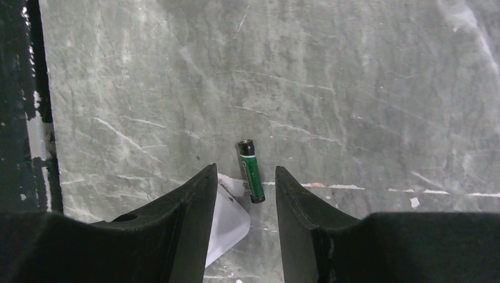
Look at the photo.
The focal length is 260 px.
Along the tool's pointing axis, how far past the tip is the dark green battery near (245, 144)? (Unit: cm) Something like 2.4 centimetres.
